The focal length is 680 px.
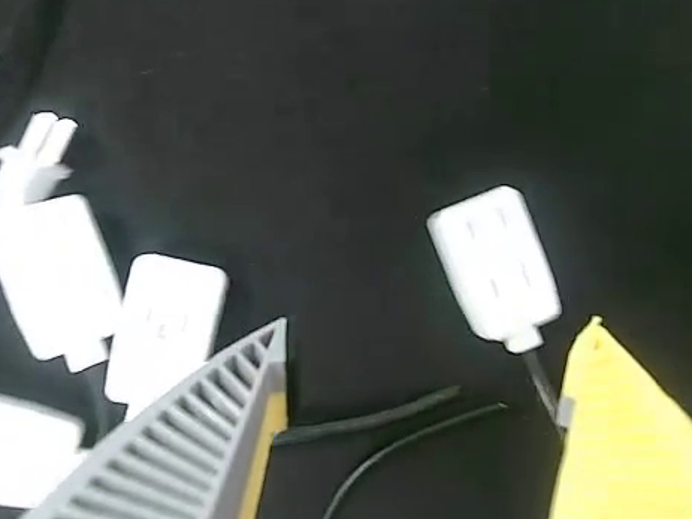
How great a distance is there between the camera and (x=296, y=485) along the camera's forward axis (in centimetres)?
23.9

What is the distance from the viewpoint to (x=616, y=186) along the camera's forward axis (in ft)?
0.864

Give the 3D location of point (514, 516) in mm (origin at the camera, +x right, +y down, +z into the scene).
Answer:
(59, 90, 246)

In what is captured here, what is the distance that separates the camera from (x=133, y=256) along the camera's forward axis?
242 millimetres

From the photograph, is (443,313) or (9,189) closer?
(9,189)

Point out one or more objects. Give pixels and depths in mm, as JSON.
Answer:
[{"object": "lone socket", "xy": [493, 258], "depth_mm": 242}]

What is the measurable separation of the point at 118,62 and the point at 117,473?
19.6 cm

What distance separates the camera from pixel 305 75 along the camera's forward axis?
0.837ft

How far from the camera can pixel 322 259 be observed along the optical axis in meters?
0.248

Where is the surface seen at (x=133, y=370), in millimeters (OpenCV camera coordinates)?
(-69, 36, 220)

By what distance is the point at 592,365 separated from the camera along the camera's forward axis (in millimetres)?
110

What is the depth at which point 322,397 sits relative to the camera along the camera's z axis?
0.797ft

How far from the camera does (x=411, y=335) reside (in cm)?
24.9

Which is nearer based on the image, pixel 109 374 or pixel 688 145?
pixel 109 374

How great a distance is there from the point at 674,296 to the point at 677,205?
0.115 feet

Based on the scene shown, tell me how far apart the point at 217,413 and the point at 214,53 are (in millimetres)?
182

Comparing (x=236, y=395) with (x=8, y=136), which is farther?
(x=8, y=136)

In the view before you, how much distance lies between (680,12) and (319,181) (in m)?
0.162
